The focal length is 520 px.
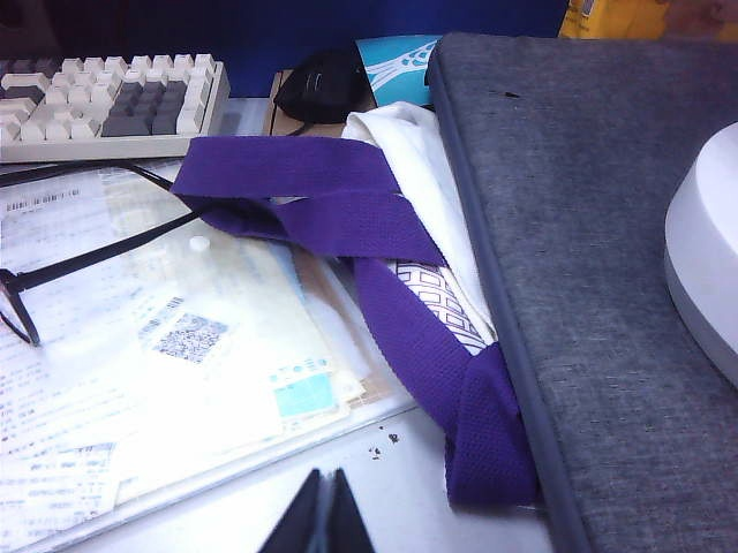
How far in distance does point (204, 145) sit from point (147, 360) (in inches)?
4.88

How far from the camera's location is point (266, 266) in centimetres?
32.1

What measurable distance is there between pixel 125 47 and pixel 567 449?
558 mm

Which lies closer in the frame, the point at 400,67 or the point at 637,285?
the point at 637,285

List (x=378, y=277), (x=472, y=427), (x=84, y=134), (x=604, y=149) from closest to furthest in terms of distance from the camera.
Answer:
(x=472, y=427), (x=378, y=277), (x=604, y=149), (x=84, y=134)

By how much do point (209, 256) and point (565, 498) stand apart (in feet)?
0.790

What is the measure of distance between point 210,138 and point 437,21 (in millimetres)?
349

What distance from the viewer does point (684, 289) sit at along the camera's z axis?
0.708ft

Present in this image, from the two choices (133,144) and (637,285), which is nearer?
(637,285)

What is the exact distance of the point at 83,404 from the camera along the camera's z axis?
0.783 feet

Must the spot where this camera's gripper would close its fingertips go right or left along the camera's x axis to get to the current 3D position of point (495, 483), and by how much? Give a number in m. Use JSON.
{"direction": "right", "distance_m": 0.056}

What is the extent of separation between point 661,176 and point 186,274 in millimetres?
275

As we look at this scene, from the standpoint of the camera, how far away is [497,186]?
26.9 cm

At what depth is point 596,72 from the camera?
361mm

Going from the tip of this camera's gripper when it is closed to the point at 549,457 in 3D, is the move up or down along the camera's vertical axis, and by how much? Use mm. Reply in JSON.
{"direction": "down", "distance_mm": 27}

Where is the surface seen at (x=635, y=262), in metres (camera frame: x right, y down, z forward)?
(0.120, -0.006, 0.244)

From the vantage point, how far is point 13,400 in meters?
0.241

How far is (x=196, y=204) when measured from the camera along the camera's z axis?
336 millimetres

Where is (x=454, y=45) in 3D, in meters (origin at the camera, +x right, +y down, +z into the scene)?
(0.056, -0.162, 0.372)

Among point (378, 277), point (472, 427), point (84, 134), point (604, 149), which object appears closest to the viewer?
point (472, 427)

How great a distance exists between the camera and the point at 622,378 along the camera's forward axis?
199 mm

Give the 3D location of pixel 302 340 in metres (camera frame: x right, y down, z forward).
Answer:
(-0.038, 0.034, 0.273)

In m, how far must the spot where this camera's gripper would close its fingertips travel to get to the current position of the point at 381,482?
0.137

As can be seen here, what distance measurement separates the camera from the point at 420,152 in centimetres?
31.4

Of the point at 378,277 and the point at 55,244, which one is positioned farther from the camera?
the point at 55,244

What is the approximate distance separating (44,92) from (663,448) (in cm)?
52.3

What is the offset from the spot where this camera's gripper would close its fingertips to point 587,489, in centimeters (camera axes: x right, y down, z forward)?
(7.8, 3.2, 7.5)
